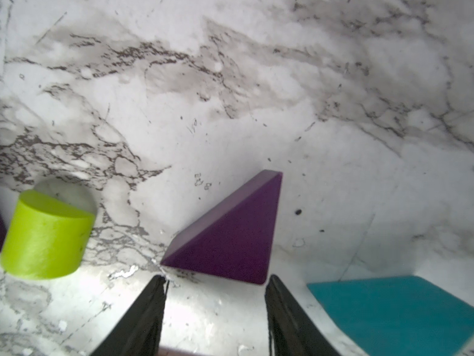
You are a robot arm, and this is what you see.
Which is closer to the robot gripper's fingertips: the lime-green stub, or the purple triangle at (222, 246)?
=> the purple triangle
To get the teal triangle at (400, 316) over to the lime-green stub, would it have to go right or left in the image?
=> left
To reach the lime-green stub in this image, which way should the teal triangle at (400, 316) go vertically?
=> up
